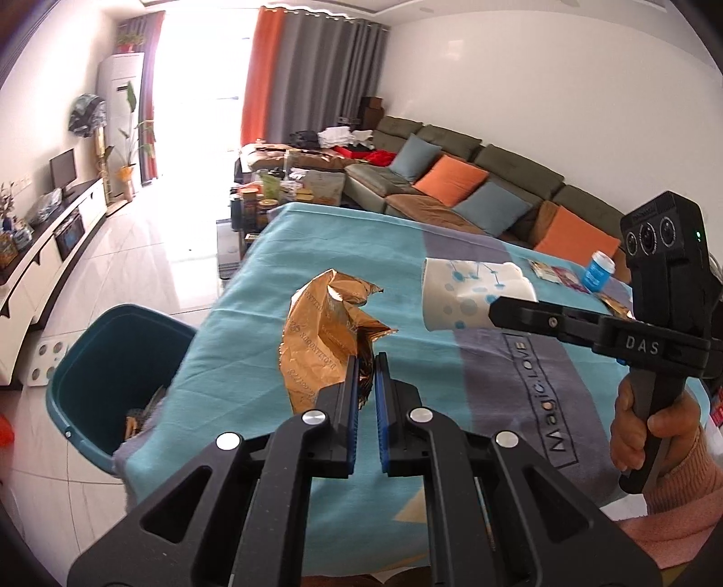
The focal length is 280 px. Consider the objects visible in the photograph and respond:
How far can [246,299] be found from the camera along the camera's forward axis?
0.756 feet

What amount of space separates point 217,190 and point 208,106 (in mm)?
1276

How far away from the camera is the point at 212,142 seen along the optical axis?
2667 millimetres

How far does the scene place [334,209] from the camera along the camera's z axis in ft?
1.31

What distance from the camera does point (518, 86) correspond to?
1.36 meters

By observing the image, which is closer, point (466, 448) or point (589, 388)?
point (466, 448)

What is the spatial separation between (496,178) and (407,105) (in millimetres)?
1613

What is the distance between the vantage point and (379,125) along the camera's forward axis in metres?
2.56

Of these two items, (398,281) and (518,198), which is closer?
(398,281)

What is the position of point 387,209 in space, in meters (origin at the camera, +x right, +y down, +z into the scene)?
(0.150, -0.509, 1.691)

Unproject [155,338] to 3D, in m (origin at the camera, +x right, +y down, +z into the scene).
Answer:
(-0.239, 0.056, 0.250)

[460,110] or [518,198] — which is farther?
[460,110]

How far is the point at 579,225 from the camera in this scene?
1.07 meters

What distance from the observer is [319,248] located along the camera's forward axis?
31.0 cm

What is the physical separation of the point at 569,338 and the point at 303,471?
133 millimetres

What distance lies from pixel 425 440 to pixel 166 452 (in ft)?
0.50

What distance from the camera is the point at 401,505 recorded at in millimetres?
116

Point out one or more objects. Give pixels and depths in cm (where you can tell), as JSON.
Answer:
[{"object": "crumpled gold foil snack wrapper", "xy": [323, 330], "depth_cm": 11.8}, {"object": "teal waste bin", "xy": [113, 370]}, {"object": "small blue-and-white pot", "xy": [599, 271], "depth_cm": 38.7}]
